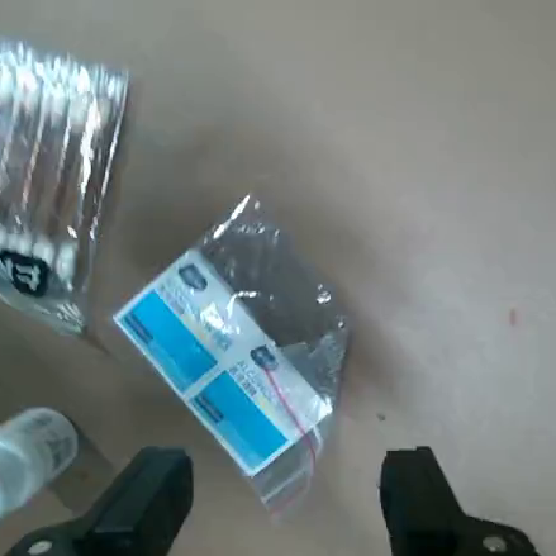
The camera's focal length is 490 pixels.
Prompt: From the camera, how far is the swab packet near 29,171? (in millimetres)
Response: The swab packet near 29,171 sits about 235 millimeters away.

Prompt: From the camera, how far is the blue-and-white packet near 243,360? (in millimetres)
Response: The blue-and-white packet near 243,360 sits about 246 millimeters away.

Prompt: From this photo, how wide is the blue-and-white packet near 243,360? (in millimetres)
Response: Probably around 95 millimeters.

Prompt: Let me check the distance from the blue-and-white packet near 243,360 to the swab packet near 29,171. (in millimetres)
Response: Just about 138 millimeters.

